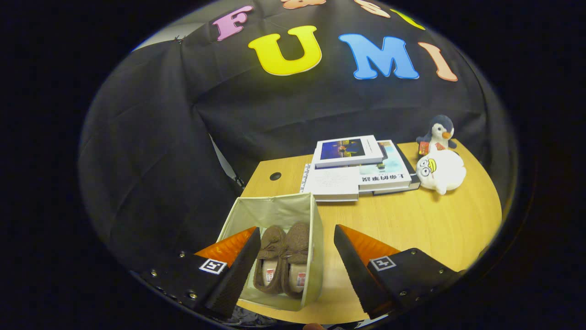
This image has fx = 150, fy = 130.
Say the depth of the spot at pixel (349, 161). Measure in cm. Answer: It's about 46.0 cm away.
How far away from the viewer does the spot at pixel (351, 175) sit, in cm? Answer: Maybe 43.2 cm.
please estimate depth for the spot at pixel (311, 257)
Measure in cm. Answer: Approximately 20.0 cm.
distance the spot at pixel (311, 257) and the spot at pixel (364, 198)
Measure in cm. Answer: approx 29.6 cm
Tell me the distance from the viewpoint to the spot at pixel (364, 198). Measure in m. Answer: Somewhere near 0.424 m.
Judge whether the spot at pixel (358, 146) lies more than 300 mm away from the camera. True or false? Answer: True.
